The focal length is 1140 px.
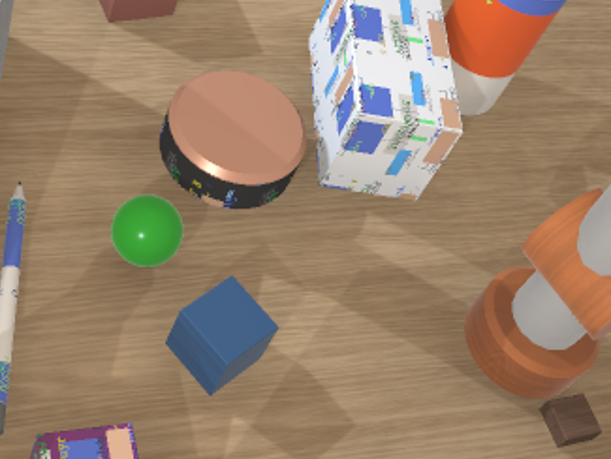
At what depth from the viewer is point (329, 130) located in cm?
69.7

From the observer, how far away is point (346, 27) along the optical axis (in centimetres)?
69.1

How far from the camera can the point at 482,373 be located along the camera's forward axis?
668 millimetres

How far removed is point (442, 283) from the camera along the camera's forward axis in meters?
0.69

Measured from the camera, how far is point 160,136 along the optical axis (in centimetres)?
67.6

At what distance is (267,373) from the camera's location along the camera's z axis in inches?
24.54

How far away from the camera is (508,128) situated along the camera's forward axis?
30.90 inches
